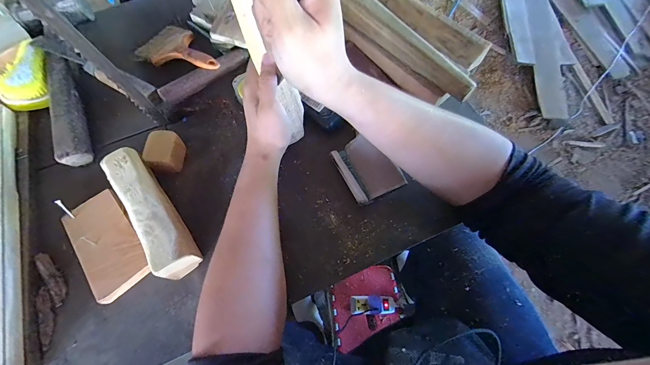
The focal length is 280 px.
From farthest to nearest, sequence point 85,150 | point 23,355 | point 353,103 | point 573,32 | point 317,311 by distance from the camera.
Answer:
point 573,32 → point 317,311 → point 85,150 → point 23,355 → point 353,103

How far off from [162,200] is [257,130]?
151 millimetres

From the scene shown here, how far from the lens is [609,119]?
1.283 meters

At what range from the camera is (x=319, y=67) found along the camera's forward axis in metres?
0.224

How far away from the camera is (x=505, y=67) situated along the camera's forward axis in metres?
1.430

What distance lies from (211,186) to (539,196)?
0.398 meters

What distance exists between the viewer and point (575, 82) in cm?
136.8

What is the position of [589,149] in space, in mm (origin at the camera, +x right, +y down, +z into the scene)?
(1168, -147, 1227)

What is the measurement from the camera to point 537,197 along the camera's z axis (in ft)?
0.953

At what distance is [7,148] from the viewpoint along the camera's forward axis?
39.0 cm

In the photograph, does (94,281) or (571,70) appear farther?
(571,70)

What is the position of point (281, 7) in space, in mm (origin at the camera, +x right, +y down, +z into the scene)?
(-30, -122, 193)

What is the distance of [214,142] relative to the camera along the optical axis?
424 millimetres

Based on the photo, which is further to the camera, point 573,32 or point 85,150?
point 573,32

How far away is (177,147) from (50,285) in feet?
0.729

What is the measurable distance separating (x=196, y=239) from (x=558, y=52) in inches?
74.52

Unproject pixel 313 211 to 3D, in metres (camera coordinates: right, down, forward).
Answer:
(-0.016, 0.038, 0.374)

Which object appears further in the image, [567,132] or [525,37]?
[525,37]

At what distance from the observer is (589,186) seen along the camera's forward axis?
3.927ft

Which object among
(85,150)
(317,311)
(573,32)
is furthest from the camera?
(573,32)

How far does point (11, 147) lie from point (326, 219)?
462 mm

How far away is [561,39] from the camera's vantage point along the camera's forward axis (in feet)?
4.825

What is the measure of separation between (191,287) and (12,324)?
18.5cm
